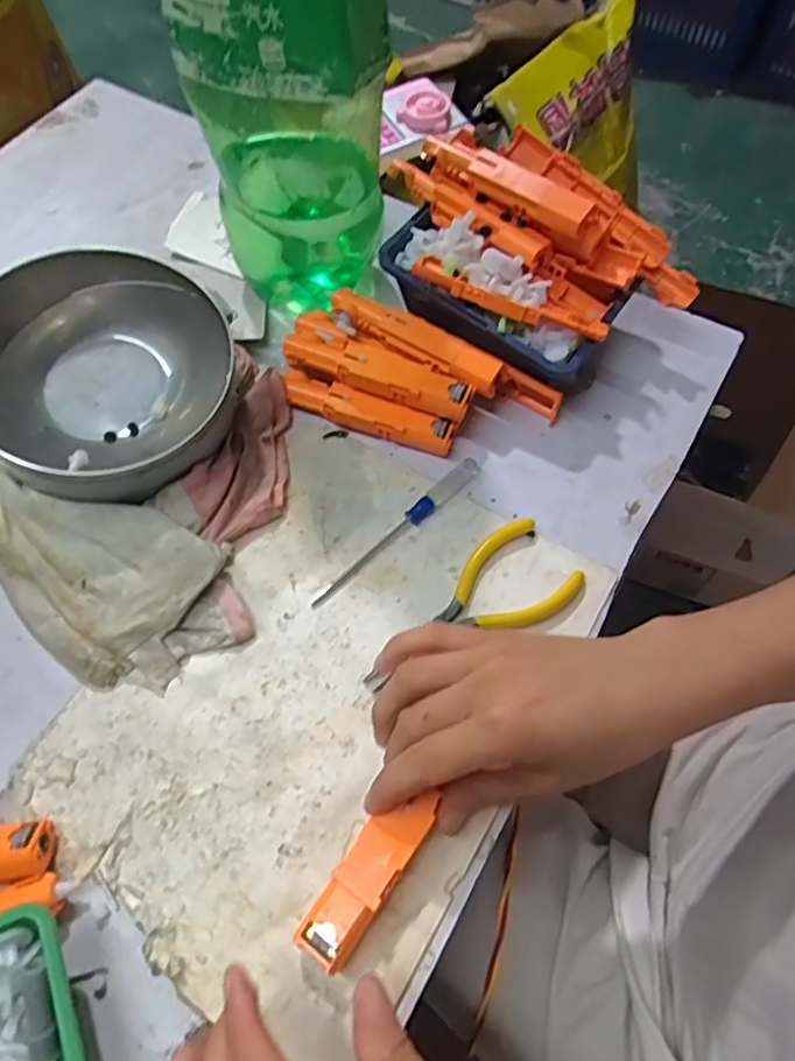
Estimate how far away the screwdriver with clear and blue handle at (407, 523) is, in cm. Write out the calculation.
Endpoints: (310, 605), (477, 462)
Actual size ≈ 12.6 cm
Apparent size = sqrt((477 - 310)^2 + (605 - 462)^2) = 220 px
Focal length ≈ 670 px
Distance from the camera = focal length * actual size / apparent size = 670 * 12.6 / 220 = 38.4 cm
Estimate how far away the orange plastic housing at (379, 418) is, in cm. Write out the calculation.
Endpoints: (284, 385), (452, 444)
Actual size ≈ 11.0 cm
Apparent size = sqrt((452 - 284)^2 + (444 - 385)^2) = 178 px
Distance from the camera = focal length * actual size / apparent size = 670 * 11.0 / 178 = 41.4 cm
